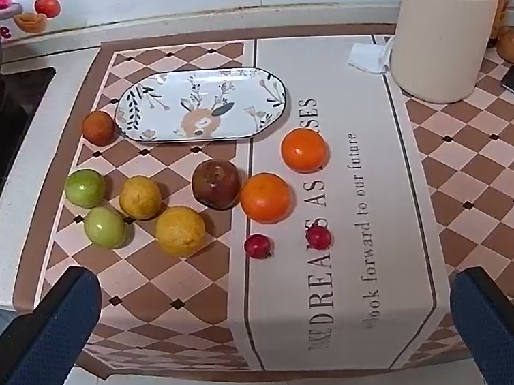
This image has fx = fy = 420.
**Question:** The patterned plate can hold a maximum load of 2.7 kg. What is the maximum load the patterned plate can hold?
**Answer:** The patterned plate can hold a maximum of 2.7 kg.

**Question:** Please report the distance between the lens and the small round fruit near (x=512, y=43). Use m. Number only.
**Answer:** 0.689

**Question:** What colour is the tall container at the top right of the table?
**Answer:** Off-white or cream

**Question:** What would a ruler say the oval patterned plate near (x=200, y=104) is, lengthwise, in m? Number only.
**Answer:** 0.282

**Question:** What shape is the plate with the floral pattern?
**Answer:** It is a long oval with rounded ends.

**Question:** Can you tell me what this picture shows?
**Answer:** A table with a checkered, text-printed covering holds a patterned plate and an assortment of round fruits, with dark gripper fingers at the lower edges.

